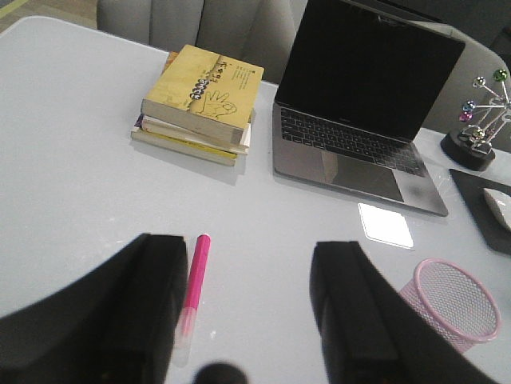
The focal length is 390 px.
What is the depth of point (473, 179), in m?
0.781
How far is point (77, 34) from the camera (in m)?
0.725
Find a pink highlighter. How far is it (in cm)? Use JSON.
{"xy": [184, 334], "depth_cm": 36.9}
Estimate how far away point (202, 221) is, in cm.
48.7
